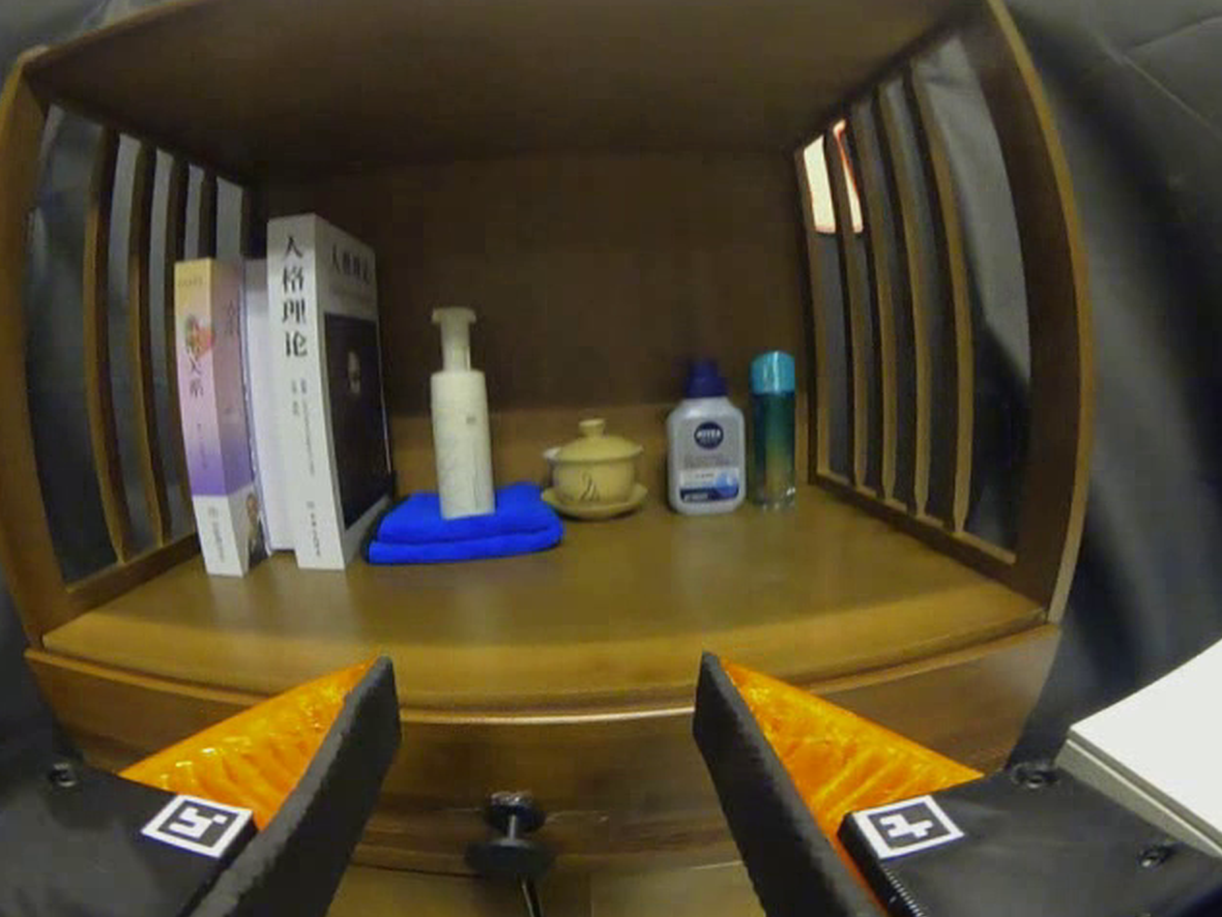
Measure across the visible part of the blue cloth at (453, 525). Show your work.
Real span ≈ 12.7 cm
Opposite edges: (373, 535), (555, 514)
Apparent span = √((555 - 373)² + (535 - 514)²) = 183 px
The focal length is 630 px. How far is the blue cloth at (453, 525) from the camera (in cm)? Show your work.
Distance = focal length · real span / apparent span = 630 · 12.7 / 183 = 43.7 cm
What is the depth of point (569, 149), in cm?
54.1
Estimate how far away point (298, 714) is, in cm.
11.2
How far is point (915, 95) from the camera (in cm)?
31.0
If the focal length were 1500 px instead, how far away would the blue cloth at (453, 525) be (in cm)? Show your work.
Distance = focal length · real span / apparent span = 1500 · 12.7 / 183 = 104.1 cm
